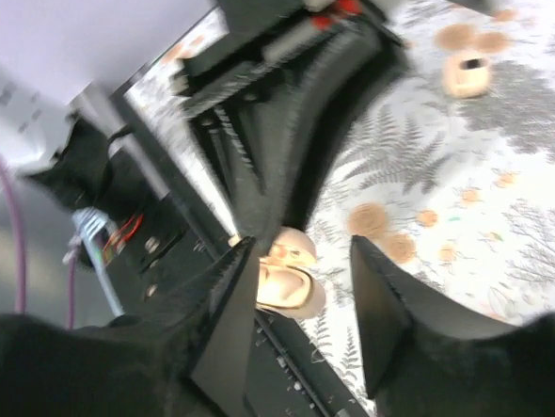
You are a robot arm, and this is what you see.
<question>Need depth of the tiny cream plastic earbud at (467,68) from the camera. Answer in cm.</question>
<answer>40.6</answer>
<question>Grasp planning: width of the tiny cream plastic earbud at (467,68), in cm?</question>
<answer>4.4</answer>
